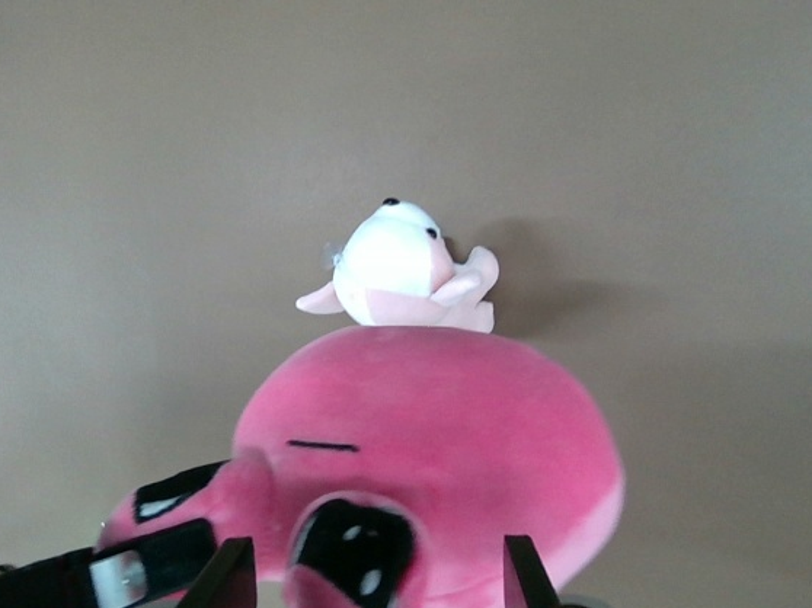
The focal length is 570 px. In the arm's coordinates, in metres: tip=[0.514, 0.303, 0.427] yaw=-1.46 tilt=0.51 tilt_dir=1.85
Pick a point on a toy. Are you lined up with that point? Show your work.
Toy: at (441, 437)
Where the gripper would land: (378, 556)
Offset right in the picture ≈ 0.013 m
Offset up in the picture ≈ 0.034 m
Picture right, in the arm's axes = (cos(yaw), sin(yaw)) = (cos(-1.46), sin(-1.46)) = (0.111, -0.994)
Picture up, in the arm's axes = (-sin(yaw), cos(yaw)) = (0.994, 0.111)
Move = offset right × picture right + offset up × picture up = 0.013 × (0.111, -0.994) + 0.034 × (0.994, 0.111) = (0.035, -0.009) m
New position = tip + move = (0.514, 0.303) + (0.035, -0.009) = (0.549, 0.294) m
Distance to move = √(0.035² + (-0.009)²) = 0.036 m
Lined up (within 0.02 m)? 0.036 ≥ 0.02, so no
